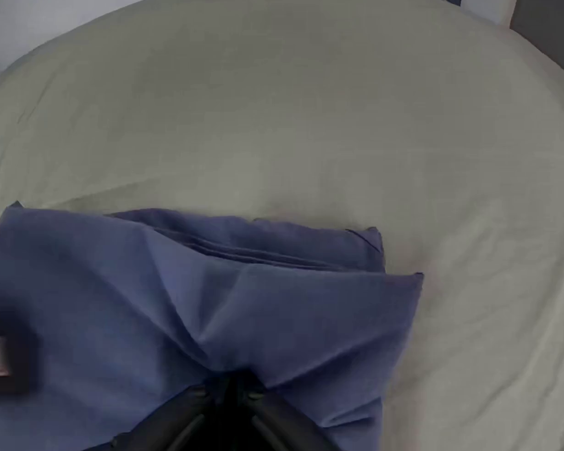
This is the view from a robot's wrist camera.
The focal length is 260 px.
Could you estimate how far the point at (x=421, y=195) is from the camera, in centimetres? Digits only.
15.1
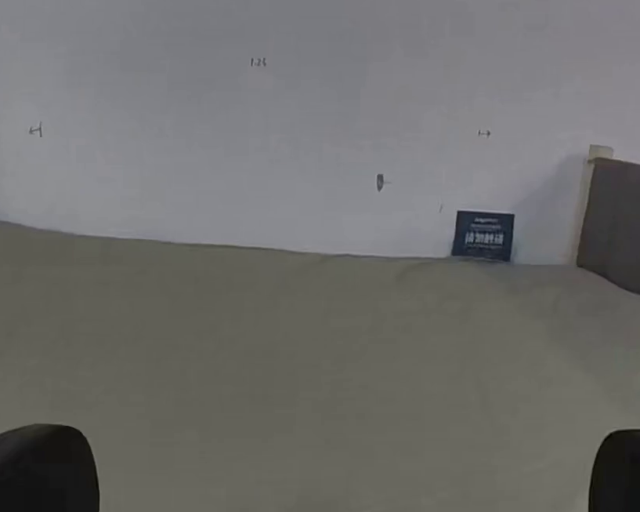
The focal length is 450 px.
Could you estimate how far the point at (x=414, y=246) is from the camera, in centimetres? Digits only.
118.8
